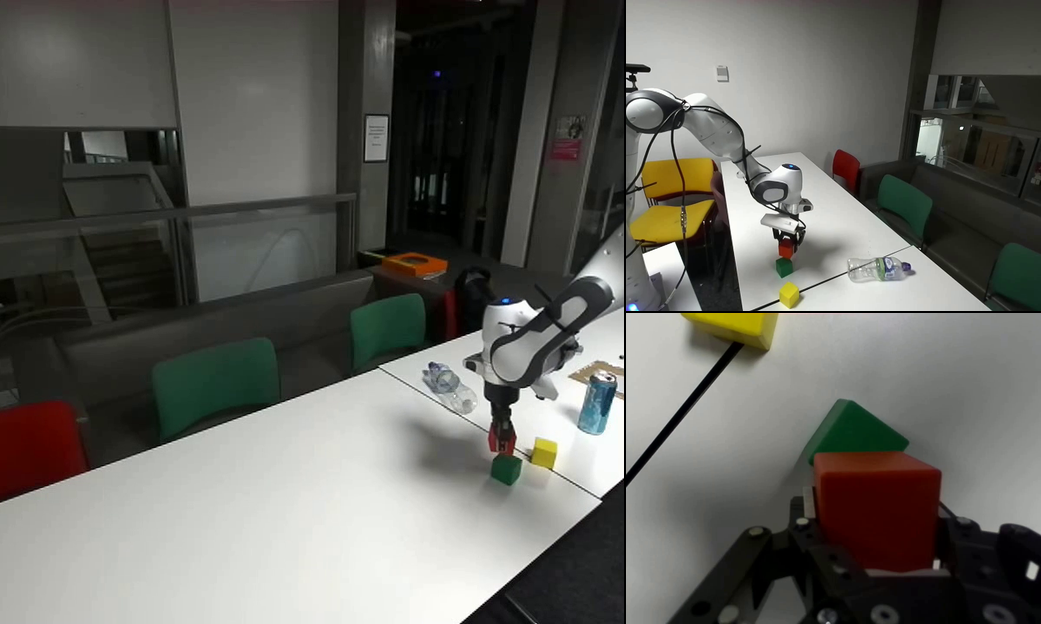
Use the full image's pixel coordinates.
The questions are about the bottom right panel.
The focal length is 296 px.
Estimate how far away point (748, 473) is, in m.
0.247
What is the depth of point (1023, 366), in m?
0.230
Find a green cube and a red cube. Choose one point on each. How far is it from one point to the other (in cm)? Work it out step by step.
Green cube: pixel (858, 429), depth ≈ 18.9 cm
Red cube: pixel (876, 516), depth ≈ 13.1 cm
Difference in the image plane ≈ 4.6 cm
Depth difference = 18.9 − 13.1 = 5.8 cm
Total distance = √(difference in the image plane² + depth difference²) = √(4.6² + 5.8²) = 7.4 cm
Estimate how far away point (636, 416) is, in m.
0.235
